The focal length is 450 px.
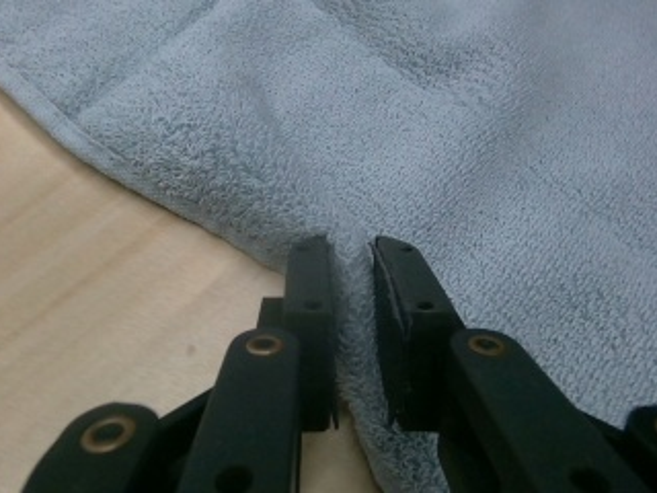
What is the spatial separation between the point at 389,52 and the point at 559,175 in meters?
0.075

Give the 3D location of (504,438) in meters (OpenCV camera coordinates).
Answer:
(0.020, 0.022, 0.052)

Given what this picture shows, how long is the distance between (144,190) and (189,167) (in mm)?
13

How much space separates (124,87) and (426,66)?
107 mm

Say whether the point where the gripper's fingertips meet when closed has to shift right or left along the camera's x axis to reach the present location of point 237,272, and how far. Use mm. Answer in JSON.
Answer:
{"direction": "left", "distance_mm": 26}

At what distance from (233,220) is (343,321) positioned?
3.6cm

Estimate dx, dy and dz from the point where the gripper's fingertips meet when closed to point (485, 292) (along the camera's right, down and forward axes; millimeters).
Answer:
(33, 3, -6)

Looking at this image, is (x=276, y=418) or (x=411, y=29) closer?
(x=276, y=418)

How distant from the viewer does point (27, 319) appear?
0.341 ft

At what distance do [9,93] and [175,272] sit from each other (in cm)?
7.1

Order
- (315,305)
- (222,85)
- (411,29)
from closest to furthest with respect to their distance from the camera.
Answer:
(315,305) → (222,85) → (411,29)

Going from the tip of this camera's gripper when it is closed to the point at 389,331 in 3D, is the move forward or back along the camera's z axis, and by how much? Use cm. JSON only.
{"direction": "back", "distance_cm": 2.8}

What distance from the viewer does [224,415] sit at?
55 millimetres

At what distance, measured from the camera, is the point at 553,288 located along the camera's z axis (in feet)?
0.375

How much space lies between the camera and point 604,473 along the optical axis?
4.8cm

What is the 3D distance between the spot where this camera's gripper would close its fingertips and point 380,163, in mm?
40

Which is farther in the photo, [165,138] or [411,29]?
[411,29]

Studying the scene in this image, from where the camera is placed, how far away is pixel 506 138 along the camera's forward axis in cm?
15.5

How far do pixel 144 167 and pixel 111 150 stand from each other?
1.2 centimetres

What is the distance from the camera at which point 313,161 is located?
130 millimetres

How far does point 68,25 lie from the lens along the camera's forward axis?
144 mm

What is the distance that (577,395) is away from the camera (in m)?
0.099

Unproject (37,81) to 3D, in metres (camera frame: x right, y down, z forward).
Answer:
(-0.085, -0.048, 0.125)

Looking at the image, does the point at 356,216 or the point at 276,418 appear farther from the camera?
the point at 356,216

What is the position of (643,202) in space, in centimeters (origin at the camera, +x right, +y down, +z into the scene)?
(10.6, -1.5, 15.4)

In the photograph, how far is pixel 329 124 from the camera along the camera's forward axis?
0.465 ft

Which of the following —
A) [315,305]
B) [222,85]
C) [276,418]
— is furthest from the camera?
[222,85]
